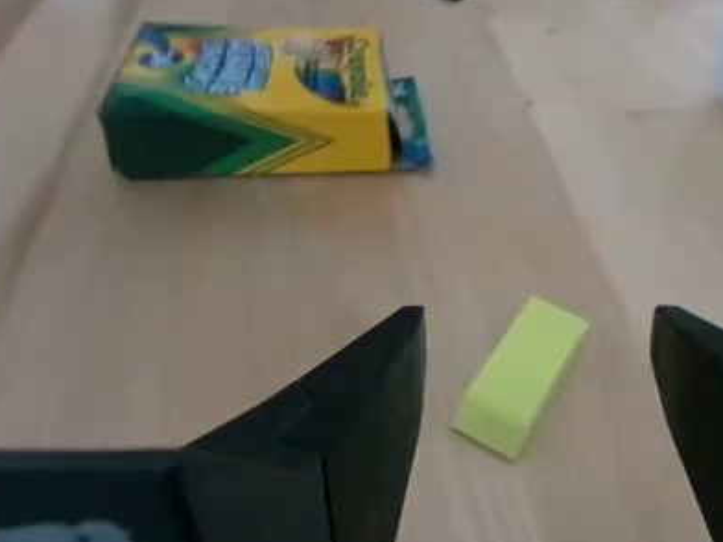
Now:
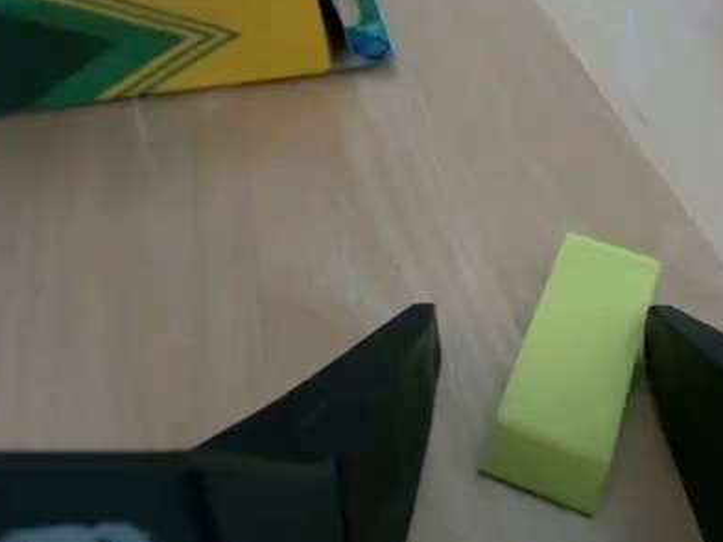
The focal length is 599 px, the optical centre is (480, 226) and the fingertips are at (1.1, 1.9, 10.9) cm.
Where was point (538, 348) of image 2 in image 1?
[498, 362]
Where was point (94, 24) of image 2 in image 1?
[242, 129]
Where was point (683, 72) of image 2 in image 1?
[636, 193]
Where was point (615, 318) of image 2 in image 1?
[553, 353]
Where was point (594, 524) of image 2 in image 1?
[515, 467]
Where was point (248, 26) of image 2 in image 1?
[338, 138]
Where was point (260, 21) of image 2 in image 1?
[348, 135]
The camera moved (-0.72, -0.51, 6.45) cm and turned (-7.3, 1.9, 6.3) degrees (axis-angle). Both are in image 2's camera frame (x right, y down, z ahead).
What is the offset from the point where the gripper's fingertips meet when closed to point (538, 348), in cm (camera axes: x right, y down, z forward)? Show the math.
In image 1: (498, 362)
Lens distortion: small
Corrected for the turn = (498, 362) rotated by (7.3, -1.9, -6.3) degrees = (488, 282)
Disparity in y = 282 − 348 = -66 px
Pixels from centre = 282 − 226 = 56 px
Depth = (focal length × move down − pixels from centre × move ahead) ÷ disparity = (599 × (-0.51) − 56 × 6.45) ÷ (-66) = (-305.49 − 361.2) ÷ (-66) = -666.69 ÷ (-66) = 10.1 cm
Right of the camera = (x − centre x) × depth ÷ focal length = (538 − 480) × 10.1 ÷ 599 = 1.0 cm
Down from the camera = (y − centre y) × depth ÷ focal length = (348 − 226) × 10.1 ÷ 599 = 2.1 cm
From the fingertips = (right, down, depth) − fingertips = (1.0, 2.1, 10.1) − (1.1, 1.9, 10.9) = (-0.1, 0.2, -0.8) cm
Between the fingers? yes
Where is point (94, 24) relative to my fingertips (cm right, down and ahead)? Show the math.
In image 1: (242, 129)
Lens distortion: small
Corrected for the turn = (242, 129) rotated by (7.3, -1.9, -6.3) degrees = (198, 76)
Disparity in x = 198 − 94 = 104 px
Pixels from centre = 198 − 480 = -282 px
Depth = (focal length × move right − pixels from centre × move ahead) ÷ disparity = (599 × (-0.72) − (-282) × 6.45) ÷ 104 = (-431.28 − (-1818.9)) ÷ 104 = 1387.62 ÷ 104 = 13.3 cm
Right of the camera = (x − centre x) × depth ÷ focal length = (94 − 480) × 13.3 ÷ 599 = -8.6 cm
Down from the camera = (y − centre y) × depth ÷ focal length = (24 − 226) × 13.3 ÷ 599 = -4.5 cm
From the fingertips = (right, down, depth) − fingertips = (-8.6, -4.5, 13.3) − (1.1, 1.9, 10.9) = (-9.7, -6.4, 2.4) cm
Between the fingers? no
